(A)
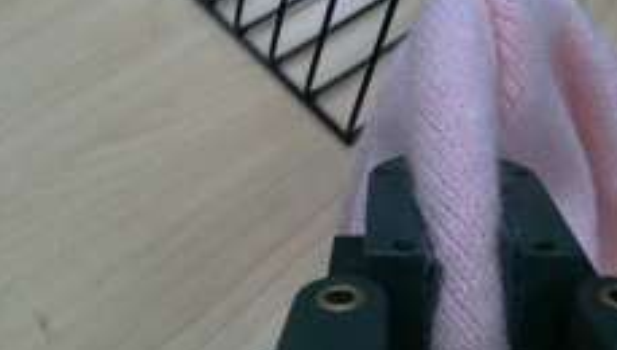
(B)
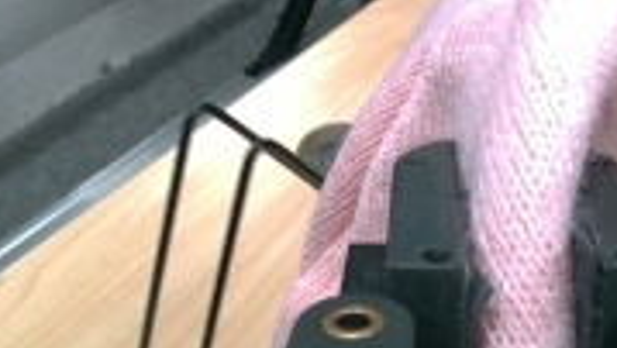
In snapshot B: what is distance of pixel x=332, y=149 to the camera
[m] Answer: 0.459 m
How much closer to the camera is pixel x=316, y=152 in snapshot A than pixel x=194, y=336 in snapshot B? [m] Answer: 0.113 m
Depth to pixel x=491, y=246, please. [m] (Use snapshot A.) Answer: 0.085 m
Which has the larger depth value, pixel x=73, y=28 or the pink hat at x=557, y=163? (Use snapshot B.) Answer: Pixel x=73, y=28
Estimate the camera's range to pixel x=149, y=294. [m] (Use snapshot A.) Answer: 0.241 m
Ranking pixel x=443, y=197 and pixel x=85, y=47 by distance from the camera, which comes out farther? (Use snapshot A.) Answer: Pixel x=85, y=47
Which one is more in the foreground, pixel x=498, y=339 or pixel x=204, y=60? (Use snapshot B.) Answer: Pixel x=498, y=339
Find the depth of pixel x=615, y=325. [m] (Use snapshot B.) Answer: 0.075 m
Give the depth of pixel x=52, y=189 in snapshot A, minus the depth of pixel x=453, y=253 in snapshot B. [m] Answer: 0.197 m
